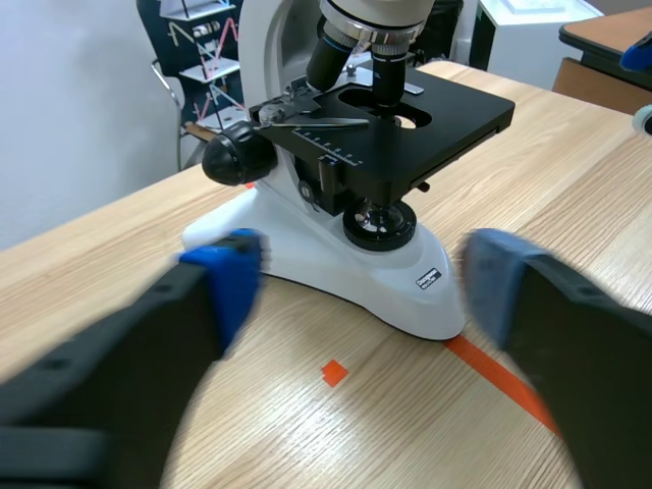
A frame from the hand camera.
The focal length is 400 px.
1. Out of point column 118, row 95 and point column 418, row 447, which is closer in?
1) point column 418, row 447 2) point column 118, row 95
1
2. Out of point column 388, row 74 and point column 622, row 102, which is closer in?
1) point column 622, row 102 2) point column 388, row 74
2
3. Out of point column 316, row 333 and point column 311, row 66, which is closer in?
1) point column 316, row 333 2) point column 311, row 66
2
